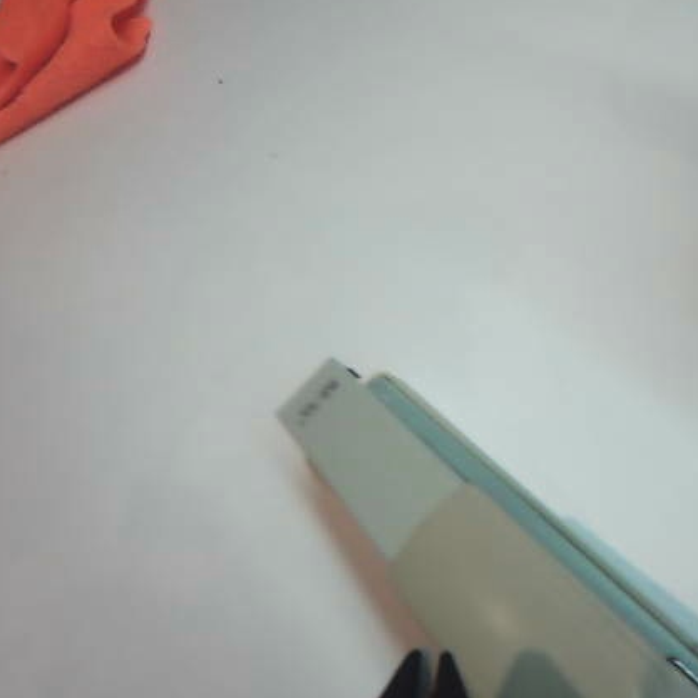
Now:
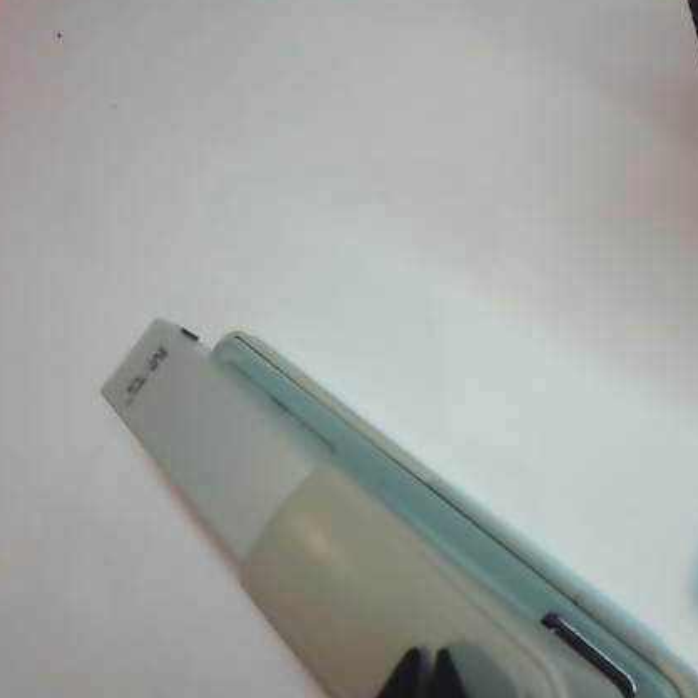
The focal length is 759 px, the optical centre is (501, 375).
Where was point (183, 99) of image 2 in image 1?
[335, 155]
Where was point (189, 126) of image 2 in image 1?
[340, 180]
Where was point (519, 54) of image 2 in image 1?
[656, 154]
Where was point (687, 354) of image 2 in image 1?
out of view
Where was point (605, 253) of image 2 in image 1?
out of view
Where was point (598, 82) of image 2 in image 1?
out of view
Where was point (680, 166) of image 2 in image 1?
out of view
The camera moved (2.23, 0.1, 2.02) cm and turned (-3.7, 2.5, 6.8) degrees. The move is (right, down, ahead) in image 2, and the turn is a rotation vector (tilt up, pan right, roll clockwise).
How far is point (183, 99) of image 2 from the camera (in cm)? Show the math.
Match in image 1: (335, 155)
Lens distortion: small
Corrected for the turn = (335, 155) rotated by (3.7, -2.5, -6.8) degrees = (267, 122)
Parallax in x = 267 - 183 = 84 px
Pixels from centre = 267 - 501 = -234 px
Depth = (focal length · move right - pixels from centre · move ahead) / parallax = (759 · 2.23 - (-234) · 2.02) / 84 = (1692.57 - (-472.68)) / 84 = 2165.25 / 84 = 25.8 cm
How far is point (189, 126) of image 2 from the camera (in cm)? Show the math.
Match in image 1: (340, 180)
Lens distortion: small
Corrected for the turn = (340, 180) rotated by (3.7, -2.5, -6.8) degrees = (276, 148)
Parallax in x = 276 - 189 = 87 px
Pixels from centre = 276 - 501 = -225 px
Depth = (focal length · move right - pixels from centre · move ahead) / parallax = (759 · 2.23 - (-225) · 2.02) / 87 = (1692.57 - (-454.5)) / 87 = 2147.07 / 87 = 24.7 cm
